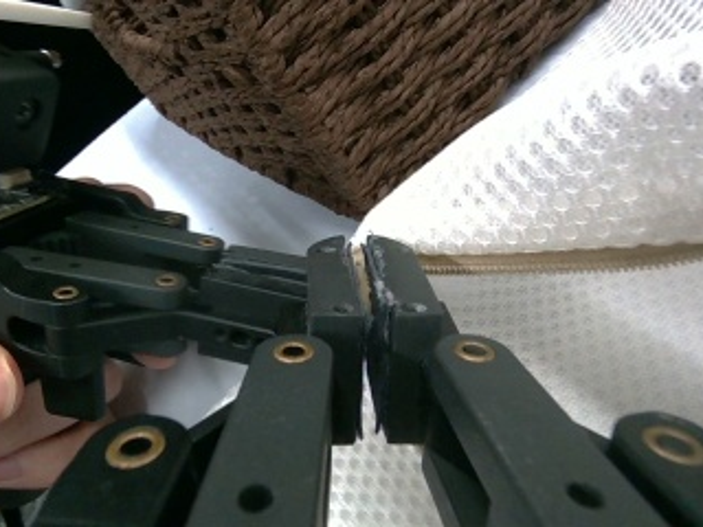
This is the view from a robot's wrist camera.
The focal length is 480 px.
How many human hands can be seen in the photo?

One hand

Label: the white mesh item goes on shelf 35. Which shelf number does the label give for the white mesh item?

The white mesh item goes on shelf 35.

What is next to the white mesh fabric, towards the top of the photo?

A brown woven item that looks like a basket is next to the white mesh fabric.

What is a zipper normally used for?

A zipper is used to open and close things such as bags and clothes.

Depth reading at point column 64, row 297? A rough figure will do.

101 millimeters

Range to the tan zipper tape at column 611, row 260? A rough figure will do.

106 millimeters

